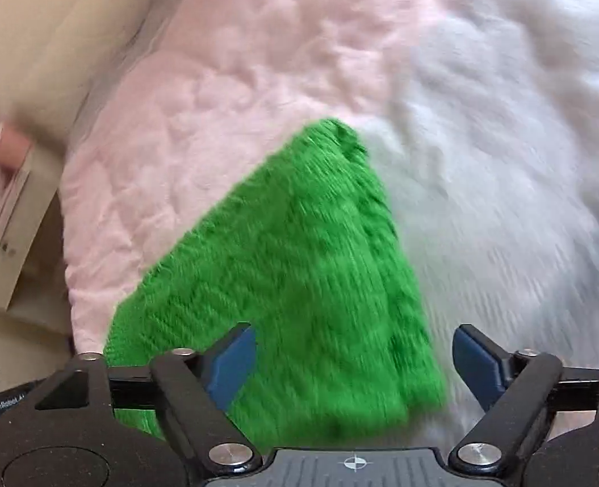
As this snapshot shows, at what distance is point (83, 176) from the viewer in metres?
0.901

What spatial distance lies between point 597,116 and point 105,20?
5.004 ft

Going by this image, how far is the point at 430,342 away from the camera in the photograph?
0.692 feet

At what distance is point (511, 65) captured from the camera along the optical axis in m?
0.274

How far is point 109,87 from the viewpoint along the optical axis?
114.3 cm

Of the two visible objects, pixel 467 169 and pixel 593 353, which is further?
pixel 467 169

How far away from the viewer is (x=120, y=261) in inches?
21.73

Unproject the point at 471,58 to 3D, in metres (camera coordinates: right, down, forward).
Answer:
(0.137, -0.152, 0.301)

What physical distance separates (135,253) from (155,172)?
0.131m

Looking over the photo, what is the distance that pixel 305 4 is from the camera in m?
0.511

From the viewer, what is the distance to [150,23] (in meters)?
1.169

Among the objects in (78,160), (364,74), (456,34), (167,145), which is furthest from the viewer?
(78,160)

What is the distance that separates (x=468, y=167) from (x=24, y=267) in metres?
1.885

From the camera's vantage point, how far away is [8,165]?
1.321 meters

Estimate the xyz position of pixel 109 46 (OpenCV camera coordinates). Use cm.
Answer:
(-69.4, -67.9, 127.5)

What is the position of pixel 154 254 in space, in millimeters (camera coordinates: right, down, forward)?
(-175, 14, 490)

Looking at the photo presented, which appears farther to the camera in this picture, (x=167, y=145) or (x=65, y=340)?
(x=65, y=340)

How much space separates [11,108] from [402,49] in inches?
64.09

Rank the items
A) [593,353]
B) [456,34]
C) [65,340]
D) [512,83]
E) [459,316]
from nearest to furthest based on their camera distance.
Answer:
[593,353]
[459,316]
[512,83]
[456,34]
[65,340]

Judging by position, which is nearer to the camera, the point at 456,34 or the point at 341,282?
the point at 341,282

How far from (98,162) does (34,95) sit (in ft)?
2.514

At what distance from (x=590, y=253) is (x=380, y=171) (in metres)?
0.164

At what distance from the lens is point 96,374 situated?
8.2 cm
